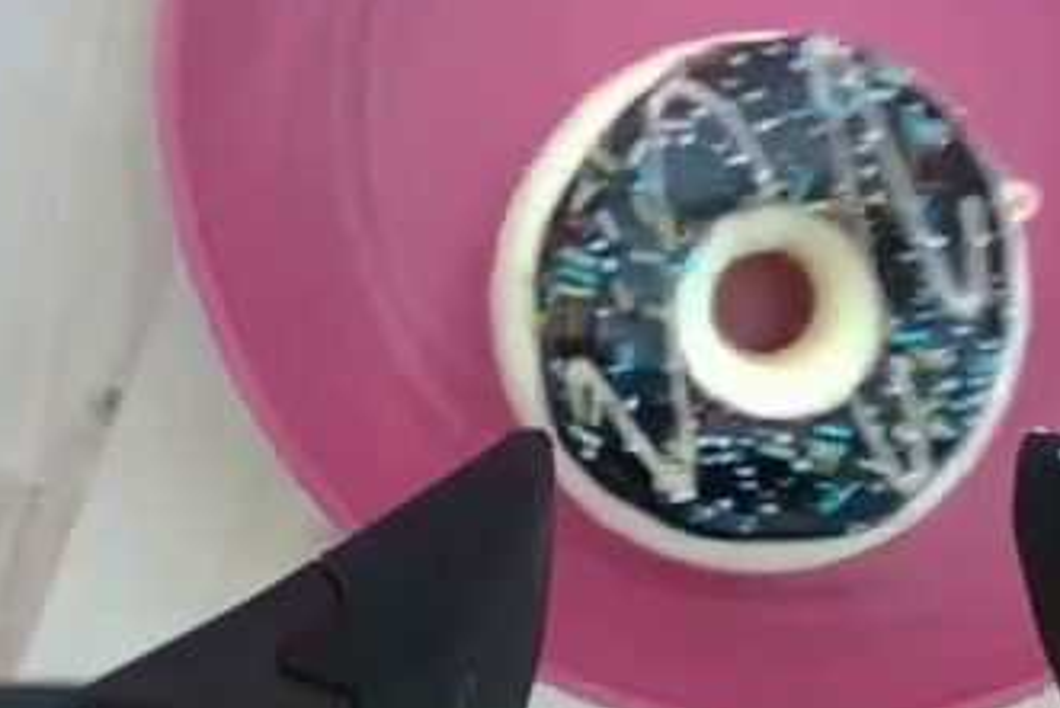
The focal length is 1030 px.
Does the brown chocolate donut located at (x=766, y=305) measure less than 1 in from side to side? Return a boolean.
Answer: false
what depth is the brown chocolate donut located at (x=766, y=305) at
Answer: ~15.9 cm
